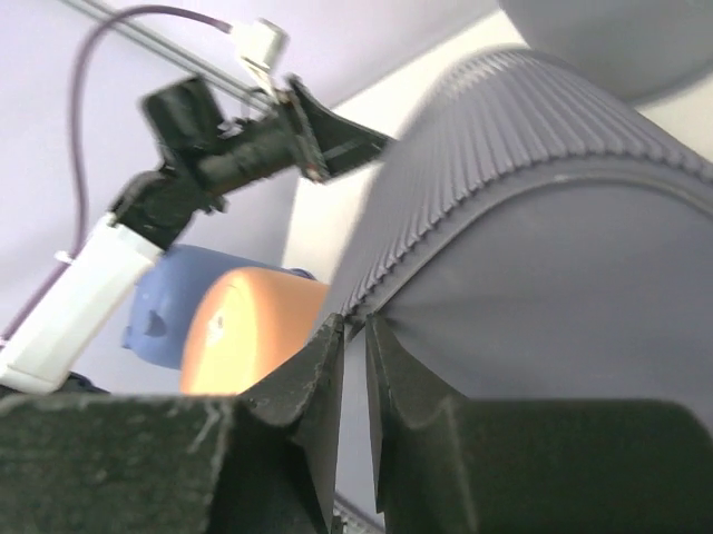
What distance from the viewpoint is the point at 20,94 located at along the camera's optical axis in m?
0.72

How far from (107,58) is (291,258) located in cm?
51.2

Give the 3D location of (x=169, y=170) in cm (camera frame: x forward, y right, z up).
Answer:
(41.8, -18.3, 9.7)

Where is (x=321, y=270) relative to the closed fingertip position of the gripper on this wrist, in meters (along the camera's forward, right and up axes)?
(0.665, -0.068, 0.016)

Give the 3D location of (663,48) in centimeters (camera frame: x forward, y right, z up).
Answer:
(38.5, 27.3, 19.9)

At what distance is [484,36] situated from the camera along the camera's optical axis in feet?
2.12

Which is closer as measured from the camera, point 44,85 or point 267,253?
point 44,85

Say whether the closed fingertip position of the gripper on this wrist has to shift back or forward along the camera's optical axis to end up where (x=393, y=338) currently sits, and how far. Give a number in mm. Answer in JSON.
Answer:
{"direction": "back", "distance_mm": 34}

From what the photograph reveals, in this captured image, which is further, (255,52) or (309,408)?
(255,52)

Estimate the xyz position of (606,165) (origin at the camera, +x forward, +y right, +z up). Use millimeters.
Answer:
(125, 72, 31)

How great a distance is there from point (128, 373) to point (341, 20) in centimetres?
74.6

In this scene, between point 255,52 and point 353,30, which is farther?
point 353,30

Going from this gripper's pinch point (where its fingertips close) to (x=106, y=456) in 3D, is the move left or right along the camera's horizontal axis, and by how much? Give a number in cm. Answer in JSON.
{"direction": "left", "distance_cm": 1.7}

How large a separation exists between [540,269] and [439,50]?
0.69 m

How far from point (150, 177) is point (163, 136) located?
41mm

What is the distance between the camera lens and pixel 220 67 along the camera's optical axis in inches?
36.45

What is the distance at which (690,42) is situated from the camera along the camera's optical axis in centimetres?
37.9

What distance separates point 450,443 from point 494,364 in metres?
0.14

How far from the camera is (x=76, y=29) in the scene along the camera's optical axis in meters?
0.78

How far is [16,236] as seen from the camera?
0.70 m

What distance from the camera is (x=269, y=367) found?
0.43m

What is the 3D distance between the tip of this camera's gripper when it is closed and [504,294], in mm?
54

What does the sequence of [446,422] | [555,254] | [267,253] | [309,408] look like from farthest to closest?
[267,253]
[555,254]
[309,408]
[446,422]

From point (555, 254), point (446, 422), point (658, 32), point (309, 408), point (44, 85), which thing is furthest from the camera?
point (44, 85)

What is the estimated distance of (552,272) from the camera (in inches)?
5.76

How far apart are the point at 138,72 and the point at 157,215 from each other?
60.2cm

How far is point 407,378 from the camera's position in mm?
88
